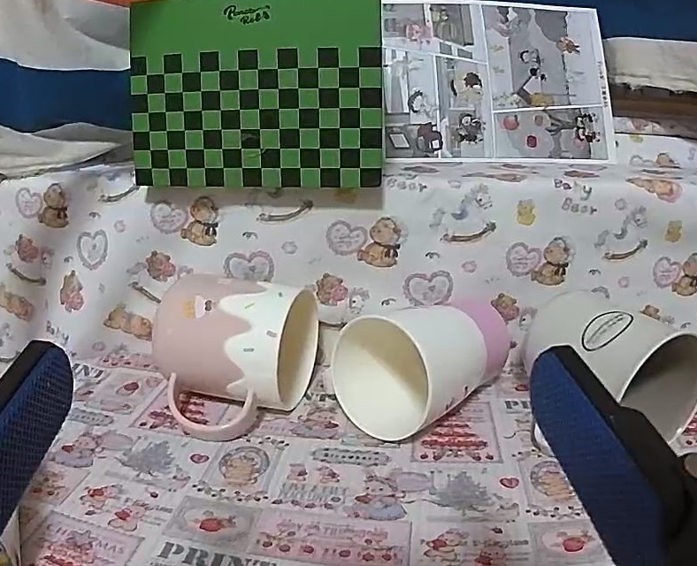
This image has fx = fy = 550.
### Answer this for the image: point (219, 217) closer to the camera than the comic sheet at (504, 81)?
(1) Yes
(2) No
(1)

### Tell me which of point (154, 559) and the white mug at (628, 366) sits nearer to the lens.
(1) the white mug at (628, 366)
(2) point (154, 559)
(2)

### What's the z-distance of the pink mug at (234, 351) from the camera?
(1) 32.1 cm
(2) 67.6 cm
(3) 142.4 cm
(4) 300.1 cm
(1)

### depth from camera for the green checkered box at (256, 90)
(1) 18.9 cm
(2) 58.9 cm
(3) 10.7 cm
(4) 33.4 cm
(4)

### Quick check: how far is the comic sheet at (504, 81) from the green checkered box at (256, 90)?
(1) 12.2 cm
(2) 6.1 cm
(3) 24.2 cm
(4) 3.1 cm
(3)

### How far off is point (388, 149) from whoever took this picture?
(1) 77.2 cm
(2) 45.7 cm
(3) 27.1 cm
(2)

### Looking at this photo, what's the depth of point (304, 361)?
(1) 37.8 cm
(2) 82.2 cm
(1)

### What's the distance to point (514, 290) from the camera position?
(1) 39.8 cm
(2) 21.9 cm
(1)

